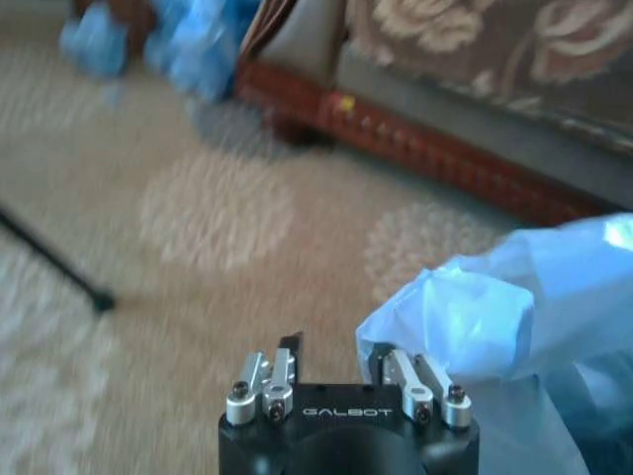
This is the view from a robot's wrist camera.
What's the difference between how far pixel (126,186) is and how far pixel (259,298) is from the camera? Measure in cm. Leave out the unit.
11.6

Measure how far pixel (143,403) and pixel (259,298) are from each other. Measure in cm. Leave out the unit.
21.3

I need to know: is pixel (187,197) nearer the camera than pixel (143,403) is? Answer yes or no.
No

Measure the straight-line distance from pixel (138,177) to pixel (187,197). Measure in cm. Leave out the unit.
11.9

